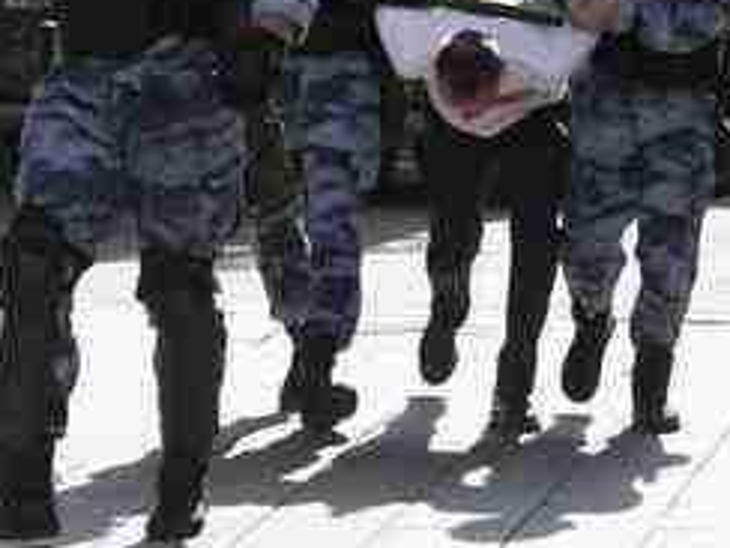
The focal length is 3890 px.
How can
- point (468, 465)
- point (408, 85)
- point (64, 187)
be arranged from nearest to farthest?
point (64, 187)
point (468, 465)
point (408, 85)

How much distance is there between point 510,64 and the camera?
925 centimetres

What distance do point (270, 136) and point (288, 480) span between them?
2.59ft

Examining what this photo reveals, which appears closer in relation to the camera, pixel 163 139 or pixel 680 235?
pixel 163 139

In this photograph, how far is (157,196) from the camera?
24.7 ft

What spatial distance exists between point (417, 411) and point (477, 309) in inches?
119

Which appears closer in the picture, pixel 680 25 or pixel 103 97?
pixel 103 97

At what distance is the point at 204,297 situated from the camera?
7631 millimetres

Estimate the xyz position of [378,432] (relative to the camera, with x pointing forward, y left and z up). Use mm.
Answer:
(9501, -32, -386)

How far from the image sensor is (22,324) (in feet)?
24.3

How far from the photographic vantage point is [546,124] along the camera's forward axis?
9.65 metres

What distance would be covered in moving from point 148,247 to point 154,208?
0.10 metres

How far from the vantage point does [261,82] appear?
7354 mm

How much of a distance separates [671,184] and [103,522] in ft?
6.63

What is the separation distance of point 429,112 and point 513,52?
645mm

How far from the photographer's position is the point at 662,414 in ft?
30.8

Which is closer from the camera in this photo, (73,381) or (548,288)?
(73,381)

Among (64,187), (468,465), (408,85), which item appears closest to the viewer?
(64,187)

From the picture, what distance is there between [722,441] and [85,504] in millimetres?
1725

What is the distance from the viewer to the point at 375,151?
31.8ft

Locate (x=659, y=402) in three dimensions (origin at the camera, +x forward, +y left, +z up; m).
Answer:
(9.39, -0.71, -0.31)

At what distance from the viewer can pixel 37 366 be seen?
7.45 m

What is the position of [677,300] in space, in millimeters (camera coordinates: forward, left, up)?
(9412, -752, -64)
